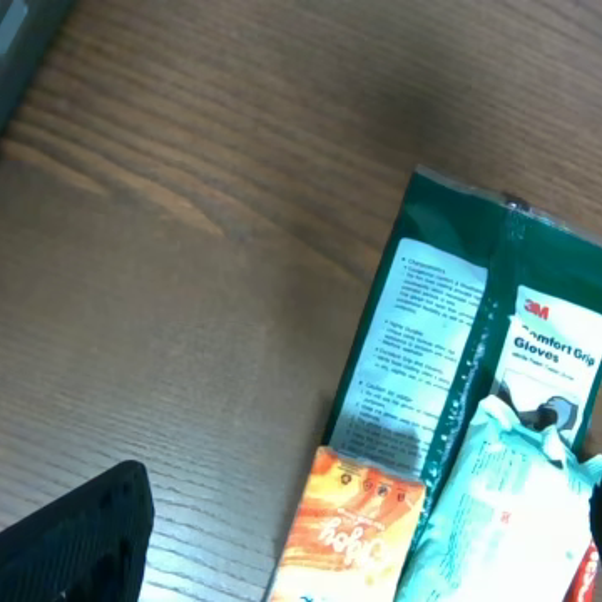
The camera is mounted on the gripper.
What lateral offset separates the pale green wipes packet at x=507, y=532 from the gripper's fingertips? Looks like 2.5 inches to the right.
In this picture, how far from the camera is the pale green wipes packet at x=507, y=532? It's roughly 9.6 inches from the lens.
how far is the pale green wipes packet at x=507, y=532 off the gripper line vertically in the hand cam Go 5.1 inches down.
